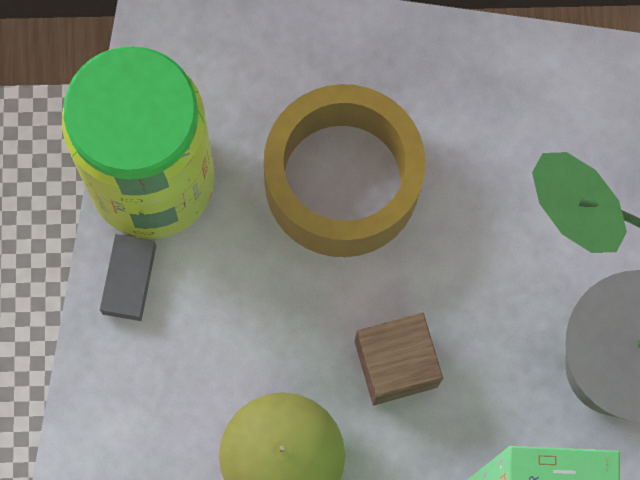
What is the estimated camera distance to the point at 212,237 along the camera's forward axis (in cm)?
103.3

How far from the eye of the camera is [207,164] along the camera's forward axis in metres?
0.97

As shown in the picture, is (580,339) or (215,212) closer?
(580,339)

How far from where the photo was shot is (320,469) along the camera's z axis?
0.94m

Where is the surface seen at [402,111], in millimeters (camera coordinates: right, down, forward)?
(52, -80, 1005)

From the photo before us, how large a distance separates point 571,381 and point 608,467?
26.1 centimetres

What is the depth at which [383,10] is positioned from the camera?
107.1 centimetres

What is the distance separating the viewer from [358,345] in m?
1.00

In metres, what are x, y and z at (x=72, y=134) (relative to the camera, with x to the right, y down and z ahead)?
(-0.137, -0.059, 0.892)

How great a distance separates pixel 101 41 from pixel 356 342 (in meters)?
0.83

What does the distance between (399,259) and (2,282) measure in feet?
0.83

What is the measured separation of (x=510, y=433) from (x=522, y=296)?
8.8 cm

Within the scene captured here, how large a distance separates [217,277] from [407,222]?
127 mm

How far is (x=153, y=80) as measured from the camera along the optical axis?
900 millimetres

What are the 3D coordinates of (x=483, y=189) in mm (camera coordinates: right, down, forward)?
(106, -33, 1044)

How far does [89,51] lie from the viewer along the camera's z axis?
1735 millimetres

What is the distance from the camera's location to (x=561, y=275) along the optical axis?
103.2 centimetres

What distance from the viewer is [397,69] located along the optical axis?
3.484 feet

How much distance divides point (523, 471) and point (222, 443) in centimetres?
28.2

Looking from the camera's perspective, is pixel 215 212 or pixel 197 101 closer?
pixel 197 101
